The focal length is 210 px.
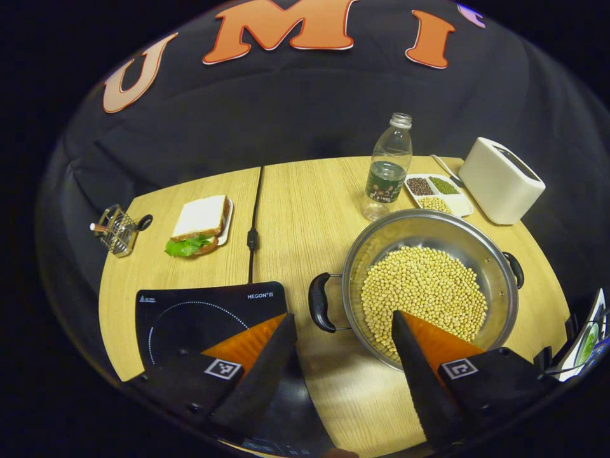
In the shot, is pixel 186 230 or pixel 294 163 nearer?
pixel 186 230

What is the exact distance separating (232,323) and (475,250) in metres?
0.390

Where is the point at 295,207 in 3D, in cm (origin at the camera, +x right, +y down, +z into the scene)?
(-2.0, -5.0, 41.6)

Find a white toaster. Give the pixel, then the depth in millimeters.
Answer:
(501, 180), 277 millimeters

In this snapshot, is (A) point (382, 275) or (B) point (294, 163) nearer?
(A) point (382, 275)

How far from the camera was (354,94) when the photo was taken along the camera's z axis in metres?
0.400

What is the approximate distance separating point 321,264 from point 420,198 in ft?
0.863

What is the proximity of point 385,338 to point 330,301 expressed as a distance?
103 millimetres

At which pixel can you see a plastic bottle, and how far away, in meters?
(387,166), 0.278 meters

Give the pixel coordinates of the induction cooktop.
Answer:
(201,312)

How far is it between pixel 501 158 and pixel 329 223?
434 mm

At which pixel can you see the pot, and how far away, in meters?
[429, 286], 0.259 meters

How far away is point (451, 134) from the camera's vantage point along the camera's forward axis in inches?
17.53

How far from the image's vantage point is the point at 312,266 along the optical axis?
0.324 m

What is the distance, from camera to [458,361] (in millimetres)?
52

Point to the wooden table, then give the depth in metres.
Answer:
(315, 203), 0.420 metres

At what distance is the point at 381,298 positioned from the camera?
0.261m

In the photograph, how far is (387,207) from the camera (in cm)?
34.0

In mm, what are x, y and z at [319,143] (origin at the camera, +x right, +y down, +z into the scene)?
(33, -279, 532)

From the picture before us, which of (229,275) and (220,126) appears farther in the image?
(220,126)

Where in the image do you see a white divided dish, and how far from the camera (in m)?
(439,192), 0.379 m

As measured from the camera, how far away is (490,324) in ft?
0.575

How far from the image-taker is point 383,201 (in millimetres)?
328
